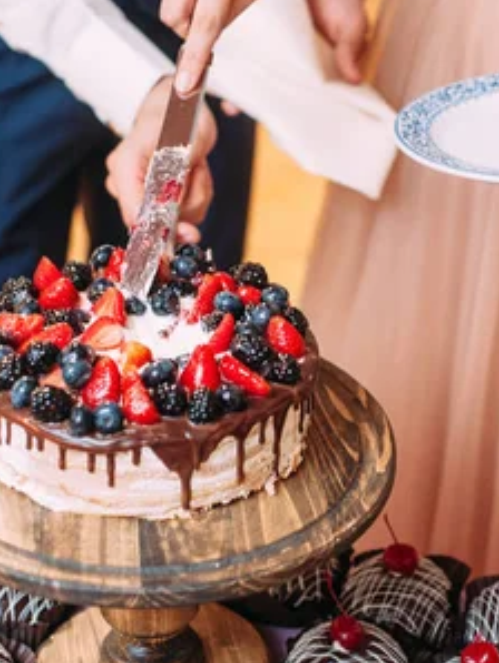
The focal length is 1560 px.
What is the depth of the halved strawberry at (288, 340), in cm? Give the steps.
Endpoints: (268, 322), (305, 355)
True span ≈ 3.9 cm
Span in pixels = √((305 − 268)² + (355 − 322)²) = 50 px
Depth = focal length × true span / span in pixels = 1560 × 3.9 / 50 = 121.7 cm
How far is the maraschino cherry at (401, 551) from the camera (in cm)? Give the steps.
Endpoints: (383, 519), (418, 563)
True span ≈ 5.1 cm
Span in pixels = √((418 − 383)² + (563 − 519)²) = 56 px
Depth = focal length × true span / span in pixels = 1560 × 5.1 / 56 = 142.1 cm
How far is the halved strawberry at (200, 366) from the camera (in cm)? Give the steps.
Endpoints: (200, 345), (199, 390)
True span ≈ 3.3 cm
Span in pixels = √((200 − 199)² + (390 − 345)²) = 45 px
Depth = focal length × true span / span in pixels = 1560 × 3.3 / 45 = 114.4 cm
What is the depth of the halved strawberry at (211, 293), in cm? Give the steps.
Endpoints: (188, 318), (233, 278)
True span ≈ 5.0 cm
Span in pixels = √((233 − 188)² + (318 − 278)²) = 60 px
Depth = focal length × true span / span in pixels = 1560 × 5.0 / 60 = 130.0 cm
